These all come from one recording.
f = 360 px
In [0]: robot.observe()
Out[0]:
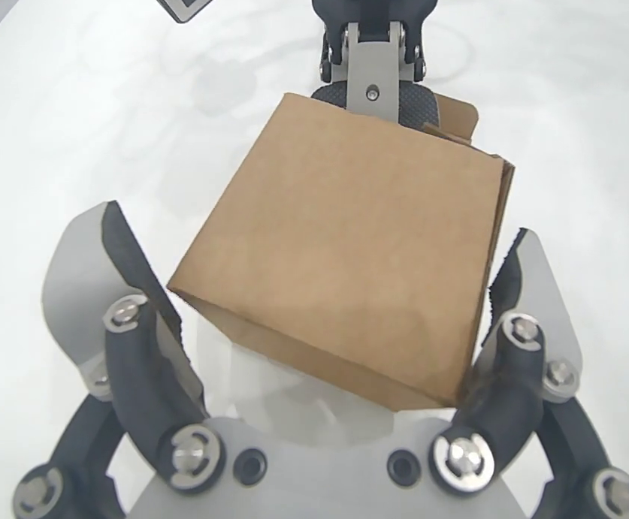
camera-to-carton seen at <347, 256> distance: 4 inches.
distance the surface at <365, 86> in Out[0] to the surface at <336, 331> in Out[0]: 4 inches.
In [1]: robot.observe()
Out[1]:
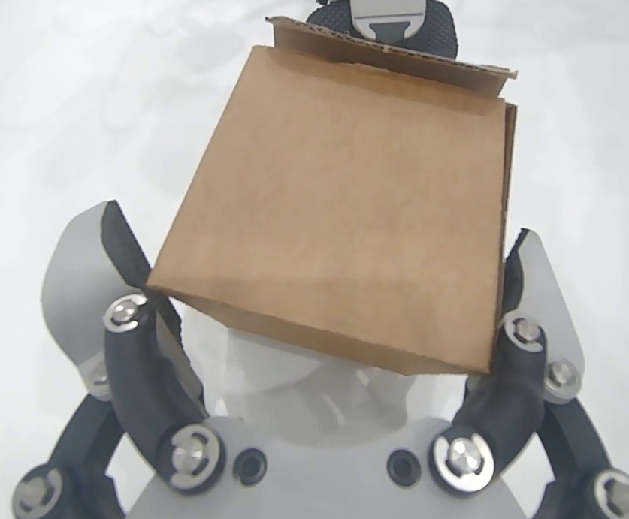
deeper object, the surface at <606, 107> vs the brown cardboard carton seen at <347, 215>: The surface at <606, 107>.
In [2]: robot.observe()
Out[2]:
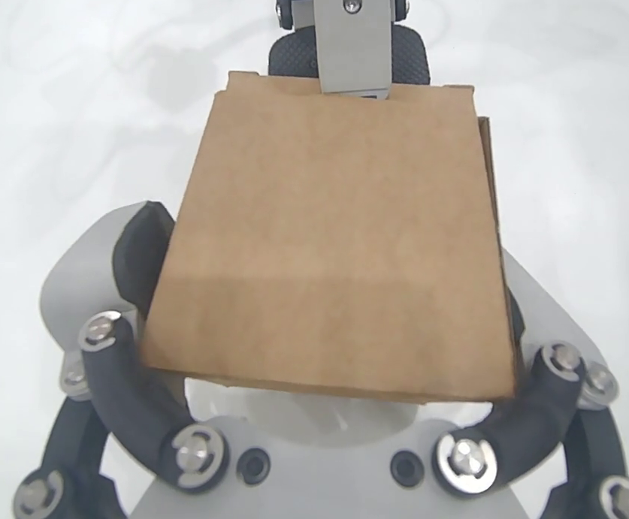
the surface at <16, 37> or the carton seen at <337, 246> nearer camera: The carton seen at <337, 246>.
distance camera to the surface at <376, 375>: 3 inches.
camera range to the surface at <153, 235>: 4 inches.
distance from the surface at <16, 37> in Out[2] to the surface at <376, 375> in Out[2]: 13 inches.
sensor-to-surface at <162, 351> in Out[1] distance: 3 inches.
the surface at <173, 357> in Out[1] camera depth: 3 inches.
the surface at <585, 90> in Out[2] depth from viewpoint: 8 inches.
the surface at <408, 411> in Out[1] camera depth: 6 inches.
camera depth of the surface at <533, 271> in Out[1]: 4 inches.
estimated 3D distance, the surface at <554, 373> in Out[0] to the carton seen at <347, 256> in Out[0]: 2 inches.
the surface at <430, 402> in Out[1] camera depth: 6 inches.
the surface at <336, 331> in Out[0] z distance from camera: 4 inches.
